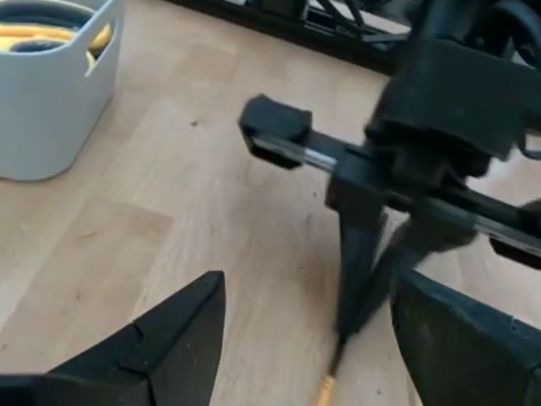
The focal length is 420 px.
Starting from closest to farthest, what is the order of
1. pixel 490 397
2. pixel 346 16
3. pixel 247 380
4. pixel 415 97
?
pixel 490 397, pixel 415 97, pixel 247 380, pixel 346 16

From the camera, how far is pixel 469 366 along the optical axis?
7.2 centimetres

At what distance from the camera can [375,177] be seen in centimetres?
19.8

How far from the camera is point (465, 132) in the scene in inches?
6.09

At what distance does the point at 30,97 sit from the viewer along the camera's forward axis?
0.187 metres

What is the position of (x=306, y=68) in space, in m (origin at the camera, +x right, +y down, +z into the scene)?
(0.035, -0.131, 0.408)

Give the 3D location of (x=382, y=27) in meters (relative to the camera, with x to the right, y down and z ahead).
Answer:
(0.128, -0.201, 0.479)

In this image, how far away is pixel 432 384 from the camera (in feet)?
0.277

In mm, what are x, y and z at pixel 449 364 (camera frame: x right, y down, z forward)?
(34, 31, 78)

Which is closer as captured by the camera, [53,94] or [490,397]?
[490,397]

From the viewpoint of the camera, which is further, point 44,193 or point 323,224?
point 323,224

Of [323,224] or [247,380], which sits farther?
[323,224]

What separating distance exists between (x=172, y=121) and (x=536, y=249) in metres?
0.233

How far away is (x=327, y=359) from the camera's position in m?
0.202

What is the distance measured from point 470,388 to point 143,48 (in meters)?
0.355

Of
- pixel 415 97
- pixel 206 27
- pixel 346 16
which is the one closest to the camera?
pixel 415 97

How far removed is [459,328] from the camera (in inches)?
2.93

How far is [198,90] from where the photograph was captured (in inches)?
13.11

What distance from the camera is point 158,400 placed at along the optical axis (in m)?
0.060

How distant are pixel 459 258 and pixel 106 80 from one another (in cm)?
26.0

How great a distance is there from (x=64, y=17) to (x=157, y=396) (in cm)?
26.7

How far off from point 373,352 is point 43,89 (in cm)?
20.3

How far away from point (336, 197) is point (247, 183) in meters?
0.083
